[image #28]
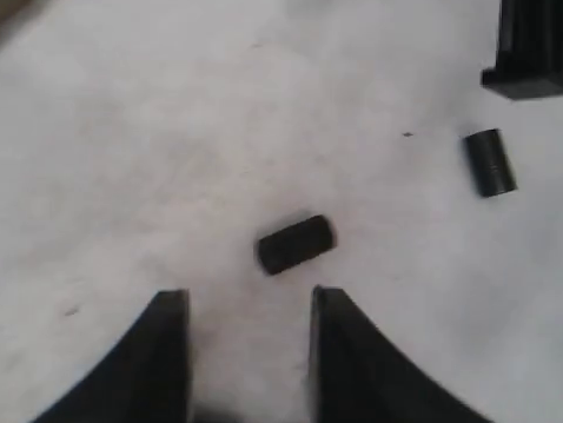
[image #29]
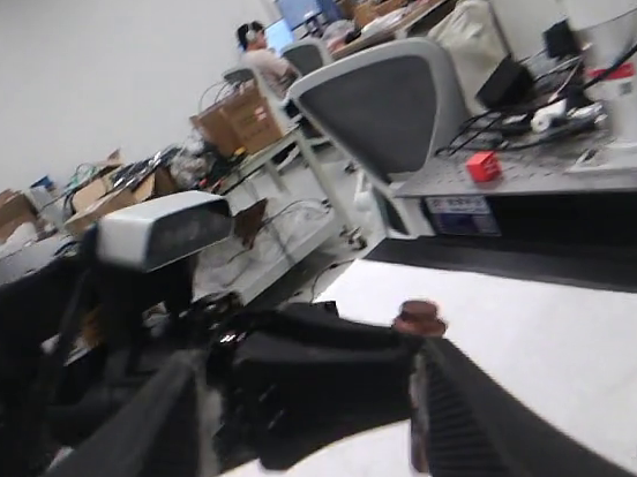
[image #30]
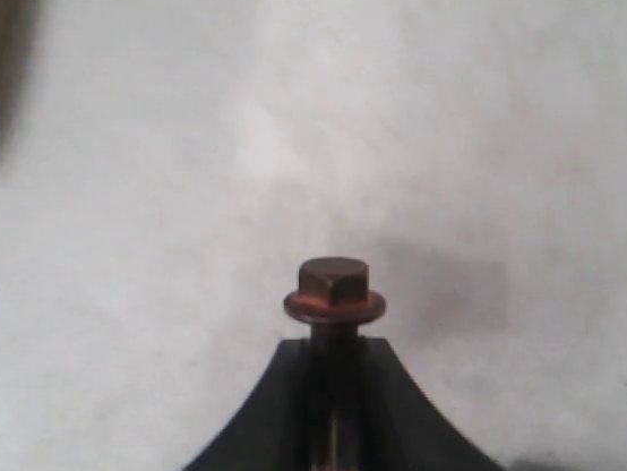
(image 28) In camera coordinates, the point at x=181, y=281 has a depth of 26.8 cm.
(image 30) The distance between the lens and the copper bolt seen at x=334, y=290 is 9.9 cm.
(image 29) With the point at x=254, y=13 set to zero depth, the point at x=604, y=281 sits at -358.1 cm.
